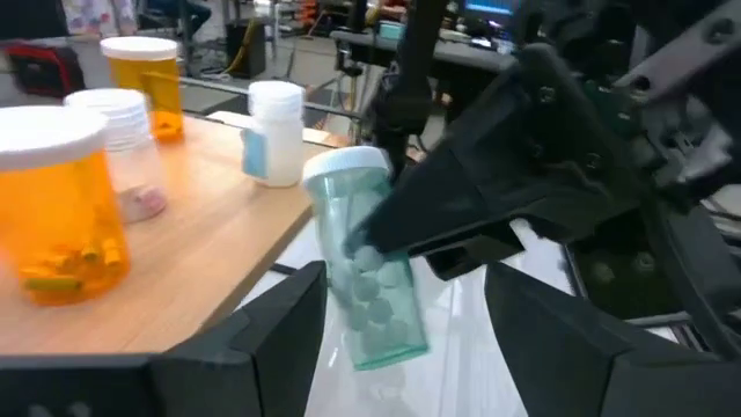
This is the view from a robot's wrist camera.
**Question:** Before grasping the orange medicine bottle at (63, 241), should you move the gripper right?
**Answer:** no

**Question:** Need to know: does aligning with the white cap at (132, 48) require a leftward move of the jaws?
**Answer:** yes

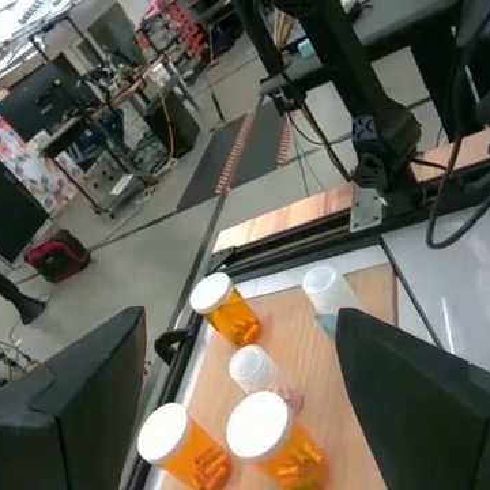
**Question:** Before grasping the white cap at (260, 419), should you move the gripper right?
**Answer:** yes

